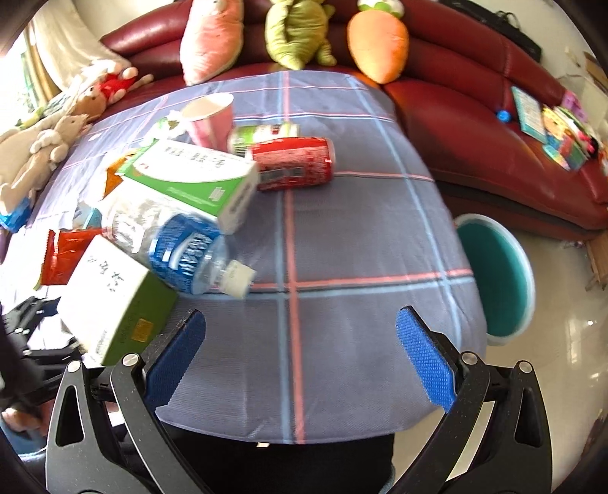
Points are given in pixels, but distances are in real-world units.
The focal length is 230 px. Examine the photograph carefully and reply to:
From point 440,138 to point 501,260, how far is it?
36.0 cm

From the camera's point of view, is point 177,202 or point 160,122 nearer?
point 177,202

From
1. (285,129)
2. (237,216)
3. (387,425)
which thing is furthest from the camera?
(285,129)

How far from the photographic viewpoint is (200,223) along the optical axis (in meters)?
0.192

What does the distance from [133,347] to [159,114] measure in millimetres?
525

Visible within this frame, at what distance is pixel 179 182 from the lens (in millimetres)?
197

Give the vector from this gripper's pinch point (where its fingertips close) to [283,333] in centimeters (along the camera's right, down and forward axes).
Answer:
(-1.7, 4.2, 6.8)

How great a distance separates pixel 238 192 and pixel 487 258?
1.587 feet

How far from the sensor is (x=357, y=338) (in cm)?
19.3

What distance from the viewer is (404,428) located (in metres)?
0.148

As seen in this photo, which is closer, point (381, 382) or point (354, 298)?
point (381, 382)

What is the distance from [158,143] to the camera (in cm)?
22.4

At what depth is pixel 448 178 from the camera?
1.795ft

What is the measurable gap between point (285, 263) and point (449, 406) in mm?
194

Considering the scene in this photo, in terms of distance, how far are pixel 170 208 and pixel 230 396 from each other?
18.0 centimetres

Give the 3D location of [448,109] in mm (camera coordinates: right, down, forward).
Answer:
(496, -457, 572)

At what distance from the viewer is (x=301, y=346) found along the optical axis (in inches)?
7.52

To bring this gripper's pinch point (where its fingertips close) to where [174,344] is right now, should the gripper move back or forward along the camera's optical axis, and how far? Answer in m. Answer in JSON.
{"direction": "back", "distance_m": 0.053}

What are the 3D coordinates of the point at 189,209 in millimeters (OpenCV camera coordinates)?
(-99, -32, 190)

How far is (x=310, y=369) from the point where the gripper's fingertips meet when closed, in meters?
0.087

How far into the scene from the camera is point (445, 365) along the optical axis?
0.061 meters

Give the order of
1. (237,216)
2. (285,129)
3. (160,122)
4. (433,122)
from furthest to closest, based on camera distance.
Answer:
(433,122)
(160,122)
(285,129)
(237,216)

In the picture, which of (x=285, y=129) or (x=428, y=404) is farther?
(x=285, y=129)

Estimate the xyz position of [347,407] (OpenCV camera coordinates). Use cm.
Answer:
(4.0, 13.9, 16.2)

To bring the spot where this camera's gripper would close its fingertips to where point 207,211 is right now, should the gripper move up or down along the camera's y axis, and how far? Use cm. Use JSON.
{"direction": "up", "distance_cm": 6.5}

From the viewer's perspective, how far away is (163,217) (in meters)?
0.189

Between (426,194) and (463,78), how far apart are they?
99.0 cm
